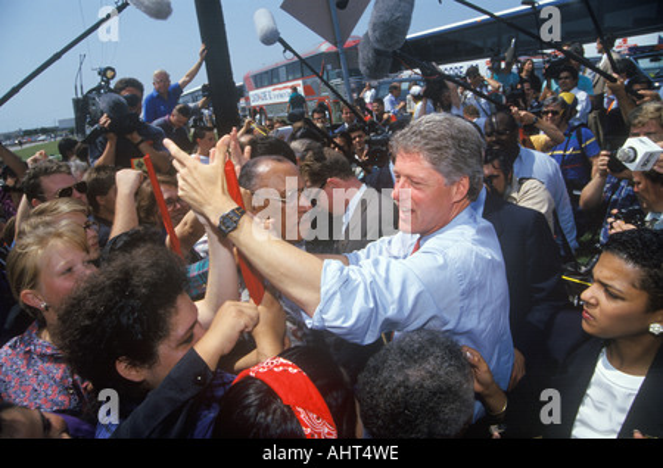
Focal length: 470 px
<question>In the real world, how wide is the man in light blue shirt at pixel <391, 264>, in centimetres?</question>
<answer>51.8 cm</answer>
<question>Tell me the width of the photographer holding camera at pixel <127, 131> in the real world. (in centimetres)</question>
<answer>43.1 cm</answer>
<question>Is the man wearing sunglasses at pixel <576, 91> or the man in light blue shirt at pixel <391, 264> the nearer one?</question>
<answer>the man in light blue shirt</answer>
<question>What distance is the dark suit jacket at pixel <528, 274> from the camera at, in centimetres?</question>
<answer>166.6 cm</answer>
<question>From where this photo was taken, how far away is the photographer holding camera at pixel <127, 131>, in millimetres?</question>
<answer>2175 mm</answer>
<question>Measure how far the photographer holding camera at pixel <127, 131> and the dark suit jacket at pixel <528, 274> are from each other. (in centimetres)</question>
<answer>182.2 cm</answer>
